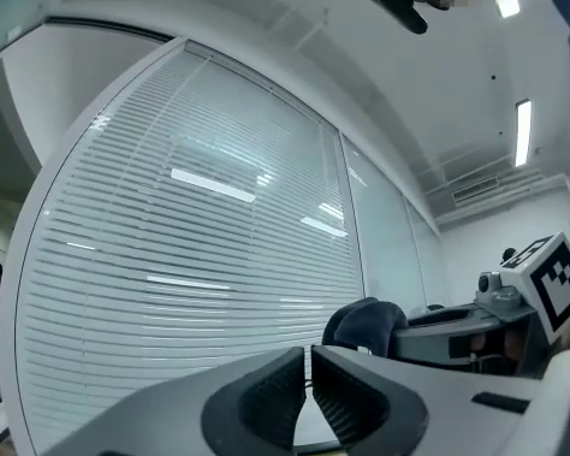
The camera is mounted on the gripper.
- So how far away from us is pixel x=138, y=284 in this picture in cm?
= 33
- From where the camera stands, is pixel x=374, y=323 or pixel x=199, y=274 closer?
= pixel x=374, y=323
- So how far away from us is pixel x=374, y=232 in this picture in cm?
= 104
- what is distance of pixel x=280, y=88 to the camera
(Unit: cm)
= 103
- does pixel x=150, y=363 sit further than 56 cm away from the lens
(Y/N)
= N.
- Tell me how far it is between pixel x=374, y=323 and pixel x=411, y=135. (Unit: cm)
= 303
